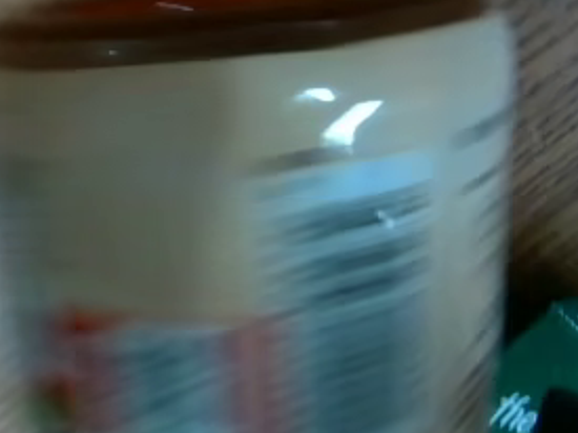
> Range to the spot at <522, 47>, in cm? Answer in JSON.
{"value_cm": 13.2}
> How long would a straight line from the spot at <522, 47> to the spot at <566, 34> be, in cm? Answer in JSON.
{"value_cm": 0.8}
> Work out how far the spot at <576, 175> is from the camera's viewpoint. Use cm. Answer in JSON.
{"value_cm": 14.2}
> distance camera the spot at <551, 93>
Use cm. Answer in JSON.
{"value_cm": 13.6}
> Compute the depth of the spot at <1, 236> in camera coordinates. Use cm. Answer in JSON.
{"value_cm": 13.8}
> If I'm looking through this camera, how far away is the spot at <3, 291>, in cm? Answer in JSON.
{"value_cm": 14.3}
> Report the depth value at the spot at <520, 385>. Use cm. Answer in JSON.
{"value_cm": 14.4}
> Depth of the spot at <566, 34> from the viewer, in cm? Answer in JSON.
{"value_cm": 13.2}
